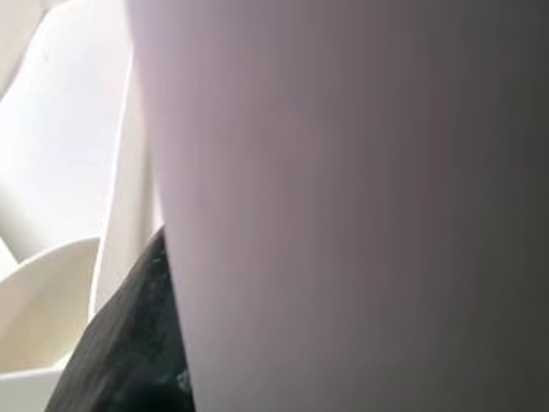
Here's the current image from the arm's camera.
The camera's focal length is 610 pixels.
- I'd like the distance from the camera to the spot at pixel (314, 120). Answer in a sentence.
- In camera coordinates, the spot at pixel (314, 120) has a depth of 1.9 inches.
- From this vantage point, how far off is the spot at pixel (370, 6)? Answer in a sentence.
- The spot at pixel (370, 6) has a depth from the camera of 1.7 inches.
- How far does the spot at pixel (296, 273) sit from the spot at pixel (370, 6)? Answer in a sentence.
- Going straight from the spot at pixel (370, 6) to the spot at pixel (296, 273) covers 1.0 inches.
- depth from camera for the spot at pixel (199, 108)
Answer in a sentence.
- The photo places the spot at pixel (199, 108) at a depth of 2.1 inches.
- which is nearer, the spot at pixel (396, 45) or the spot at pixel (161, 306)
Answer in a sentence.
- Between the spot at pixel (396, 45) and the spot at pixel (161, 306), the one that comes first in depth is the spot at pixel (396, 45).
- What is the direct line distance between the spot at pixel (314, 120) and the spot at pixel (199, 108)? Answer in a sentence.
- Measured in 3D, the distance from the spot at pixel (314, 120) to the spot at pixel (199, 108) is 0.4 inches.
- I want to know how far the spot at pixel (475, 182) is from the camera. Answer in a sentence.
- The estimated depth of the spot at pixel (475, 182) from the camera is 1.9 inches.
